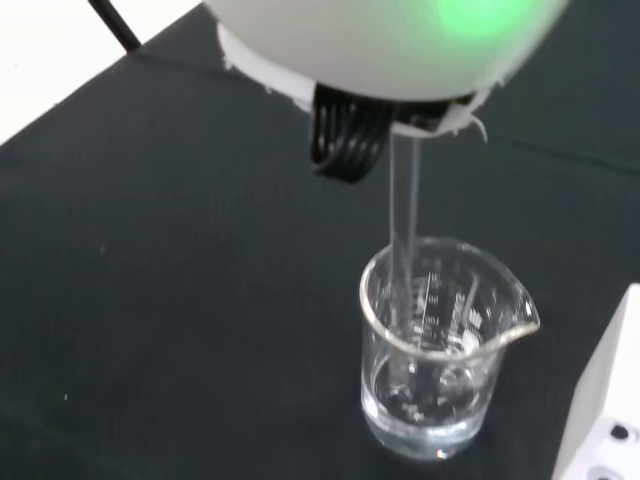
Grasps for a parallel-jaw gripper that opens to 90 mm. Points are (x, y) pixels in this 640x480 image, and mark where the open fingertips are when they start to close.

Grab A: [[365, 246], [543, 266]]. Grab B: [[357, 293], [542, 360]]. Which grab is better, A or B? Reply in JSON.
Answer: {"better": "B", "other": "slips"}

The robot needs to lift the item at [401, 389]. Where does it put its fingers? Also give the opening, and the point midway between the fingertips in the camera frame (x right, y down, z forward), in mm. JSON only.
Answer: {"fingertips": [[348, 311], [544, 345]], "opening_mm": 90, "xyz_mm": [56, 40, 285]}

